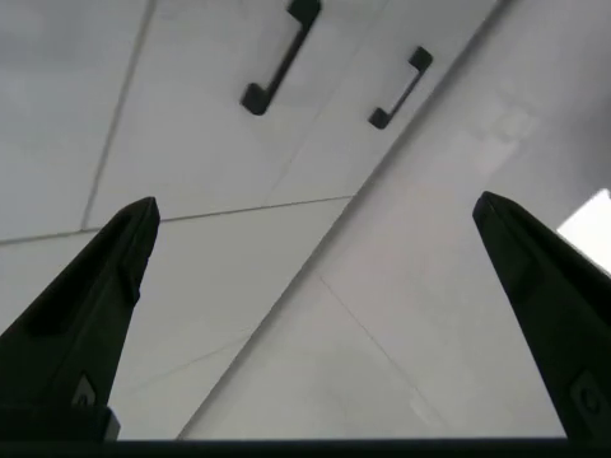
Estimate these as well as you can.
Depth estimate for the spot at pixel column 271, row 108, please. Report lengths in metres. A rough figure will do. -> 0.36 m from the camera.
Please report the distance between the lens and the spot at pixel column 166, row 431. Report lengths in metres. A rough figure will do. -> Maybe 0.82 m.
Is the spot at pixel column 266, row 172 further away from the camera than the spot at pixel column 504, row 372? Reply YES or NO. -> NO
